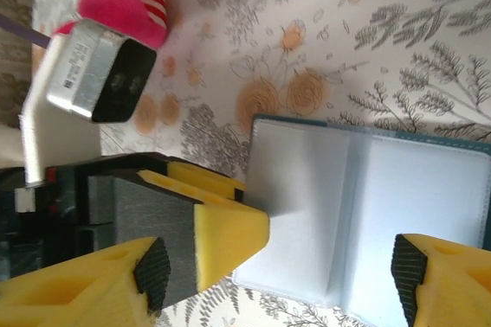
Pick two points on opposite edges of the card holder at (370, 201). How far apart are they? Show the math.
Actual size: about 9.6 cm
Edge pixels: (347, 312), (376, 134)
Apparent size = sqrt((376 - 347)^2 + (312 - 134)^2) = 180 px
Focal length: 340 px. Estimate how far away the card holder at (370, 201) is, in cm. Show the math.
Depth = focal length * actual size / apparent size = 340 * 9.6 / 180 = 18.1 cm
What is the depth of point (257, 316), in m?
0.232
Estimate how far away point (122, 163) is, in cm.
17.2
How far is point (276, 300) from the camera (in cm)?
22.2
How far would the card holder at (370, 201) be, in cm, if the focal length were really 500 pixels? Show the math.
Depth = focal length * actual size / apparent size = 500 * 9.6 / 180 = 26.7 cm
